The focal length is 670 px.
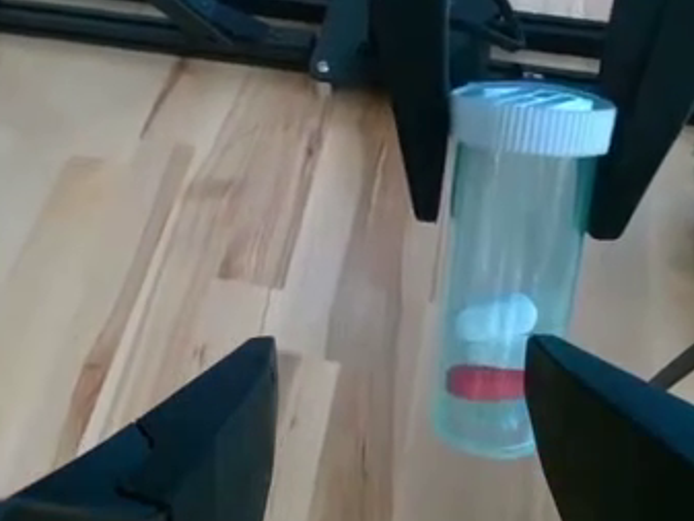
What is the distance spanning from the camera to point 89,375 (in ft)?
1.282

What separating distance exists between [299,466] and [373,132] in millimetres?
237

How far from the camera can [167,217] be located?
0.444 metres

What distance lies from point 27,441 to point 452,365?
332mm

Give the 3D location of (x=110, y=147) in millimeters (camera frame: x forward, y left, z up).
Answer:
(474, 170, 81)

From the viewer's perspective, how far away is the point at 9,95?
500 mm

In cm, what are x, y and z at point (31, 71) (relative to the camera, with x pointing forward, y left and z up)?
(51.2, 24.5, 14.7)

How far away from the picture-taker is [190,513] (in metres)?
0.063

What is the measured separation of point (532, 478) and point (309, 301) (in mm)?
162

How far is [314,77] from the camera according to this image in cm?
47.7

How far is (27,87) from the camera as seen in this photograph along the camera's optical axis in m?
0.503

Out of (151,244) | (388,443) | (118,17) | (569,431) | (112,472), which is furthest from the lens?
(118,17)

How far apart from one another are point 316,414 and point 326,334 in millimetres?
49

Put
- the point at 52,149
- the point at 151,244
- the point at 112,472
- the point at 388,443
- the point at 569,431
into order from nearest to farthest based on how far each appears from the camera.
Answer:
the point at 112,472, the point at 569,431, the point at 388,443, the point at 151,244, the point at 52,149

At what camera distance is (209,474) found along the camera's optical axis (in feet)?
0.224

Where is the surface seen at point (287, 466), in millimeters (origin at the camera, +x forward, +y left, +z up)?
(365, 33, -112)

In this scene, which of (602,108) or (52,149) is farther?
(52,149)

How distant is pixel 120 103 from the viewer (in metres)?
0.494

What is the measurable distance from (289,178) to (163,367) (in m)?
0.153

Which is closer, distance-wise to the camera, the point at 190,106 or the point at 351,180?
the point at 351,180

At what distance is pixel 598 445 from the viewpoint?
3.23 inches

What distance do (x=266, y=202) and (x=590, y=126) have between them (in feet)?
1.177

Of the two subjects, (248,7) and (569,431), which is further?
(248,7)
